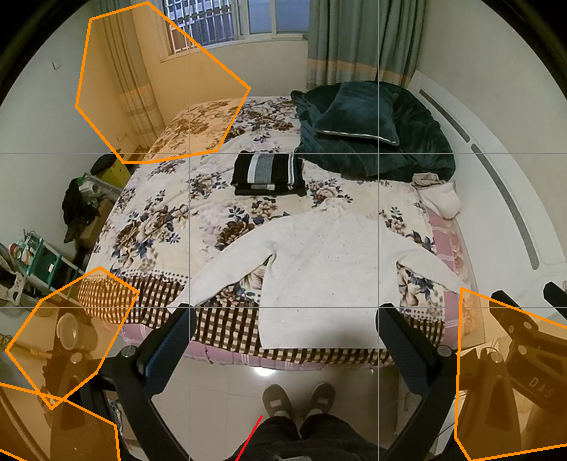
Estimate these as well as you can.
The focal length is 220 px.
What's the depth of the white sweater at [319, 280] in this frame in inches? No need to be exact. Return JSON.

{"estimate_in": 27}

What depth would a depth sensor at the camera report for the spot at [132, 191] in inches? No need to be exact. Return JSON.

{"estimate_in": 37}

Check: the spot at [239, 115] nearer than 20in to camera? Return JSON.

{"estimate": false}

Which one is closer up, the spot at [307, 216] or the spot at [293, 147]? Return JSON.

{"estimate": "spot at [307, 216]"}

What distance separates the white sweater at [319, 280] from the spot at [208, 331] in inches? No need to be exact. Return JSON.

{"estimate_in": 15}

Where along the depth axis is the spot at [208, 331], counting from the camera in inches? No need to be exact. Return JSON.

{"estimate_in": 23}

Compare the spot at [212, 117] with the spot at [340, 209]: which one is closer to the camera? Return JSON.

{"estimate": "spot at [340, 209]"}

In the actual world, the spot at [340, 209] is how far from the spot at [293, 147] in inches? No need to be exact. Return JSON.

{"estimate_in": 17}

